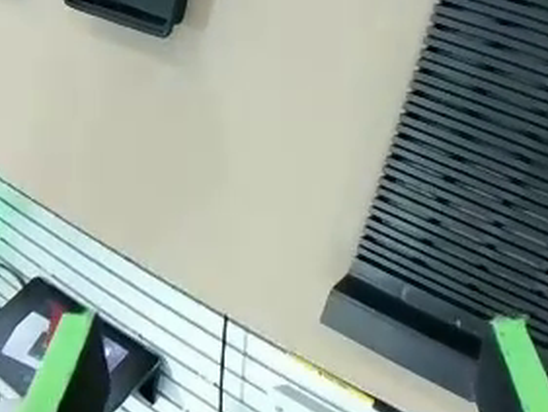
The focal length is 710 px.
Need depth of pixel (272, 155) from the camera. No need to be exact.
About 22 inches.

How far off is pixel (156, 116) from whoever took this picture? No need to be exact.
About 24 inches.

How far apart, point to point, are pixel (272, 155) and pixel (541, 159)? No need to be exact.
About 9 inches.

Compare the depth of pixel (541, 159) and pixel (260, 299); which is closer to the camera?
Pixel (541, 159).

